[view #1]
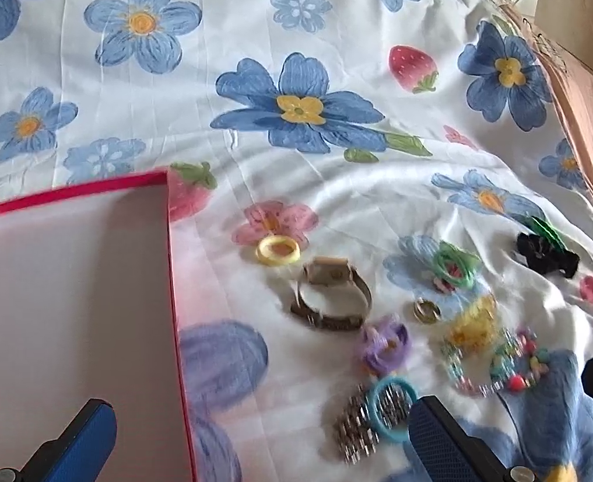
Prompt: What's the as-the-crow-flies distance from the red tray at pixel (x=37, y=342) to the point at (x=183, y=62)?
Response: Estimated: 47.0 centimetres.

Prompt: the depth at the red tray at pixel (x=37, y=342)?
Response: It's 19.0 centimetres away.

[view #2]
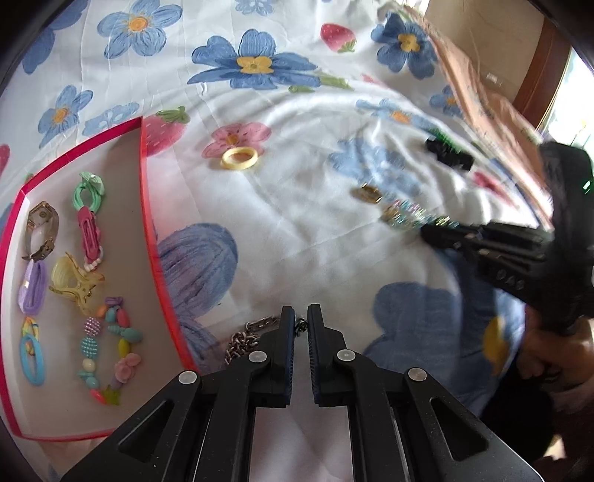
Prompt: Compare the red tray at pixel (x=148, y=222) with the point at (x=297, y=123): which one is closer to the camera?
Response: The red tray at pixel (x=148, y=222), by the look of it.

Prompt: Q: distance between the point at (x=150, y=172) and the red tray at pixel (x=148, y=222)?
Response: My estimate is 10.8 centimetres.

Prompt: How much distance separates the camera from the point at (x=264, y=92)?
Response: Looks like 29.7 centimetres.

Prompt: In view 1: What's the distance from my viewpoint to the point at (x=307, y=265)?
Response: Somewhere near 28.8 centimetres.

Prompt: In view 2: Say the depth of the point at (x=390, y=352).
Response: It's 12.2 centimetres away.

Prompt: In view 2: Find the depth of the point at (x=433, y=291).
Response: The depth is 14.5 centimetres.

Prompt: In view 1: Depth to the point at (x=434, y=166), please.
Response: 49.1 centimetres from the camera.

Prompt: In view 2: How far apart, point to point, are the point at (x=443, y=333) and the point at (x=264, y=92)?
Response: Looks like 38.6 centimetres.

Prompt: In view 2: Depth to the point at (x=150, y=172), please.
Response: Maybe 18.7 centimetres.

